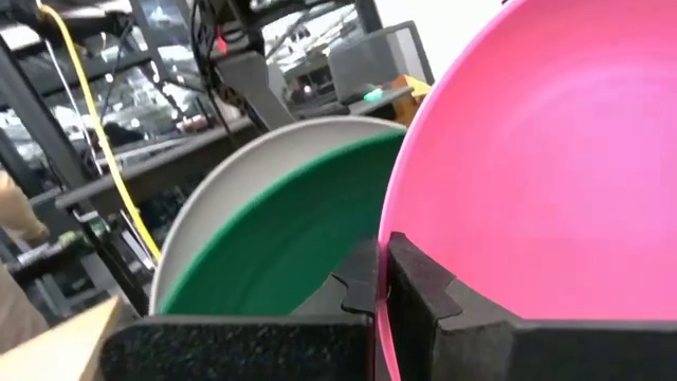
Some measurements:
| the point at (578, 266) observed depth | 13.8 cm |
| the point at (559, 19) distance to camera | 11.5 cm |
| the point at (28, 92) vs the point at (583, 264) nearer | the point at (583, 264) |
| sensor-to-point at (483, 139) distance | 12.8 cm |
